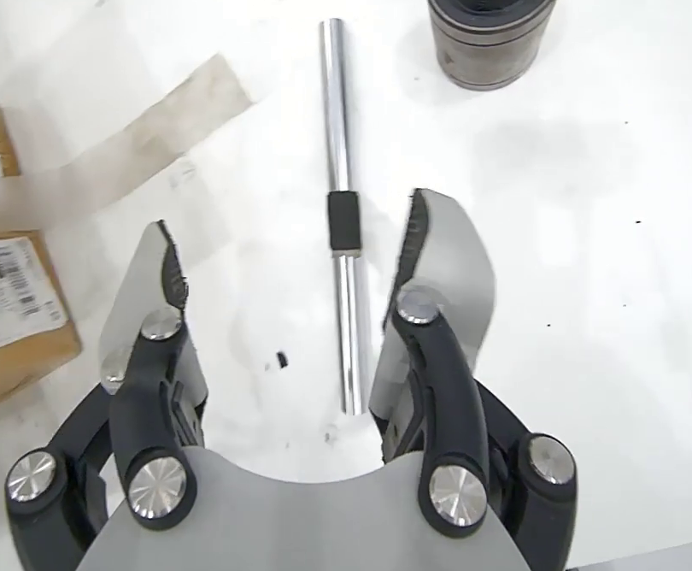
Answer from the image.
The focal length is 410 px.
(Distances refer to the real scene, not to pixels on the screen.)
Calculate the distance from pixel (411,297) to pixel (2,424). about 0.415 meters
Calculate the distance from pixel (516,134) to pixel (268,259). about 0.161 meters
Calculate the distance from pixel (3,279) to pixel (278,312). about 0.192 meters
Of pixel (2,424) and pixel (411,297), which is a longer way from the camera? pixel (2,424)
Does pixel (516,134) or pixel (268,259) sit farther from the camera? pixel (268,259)
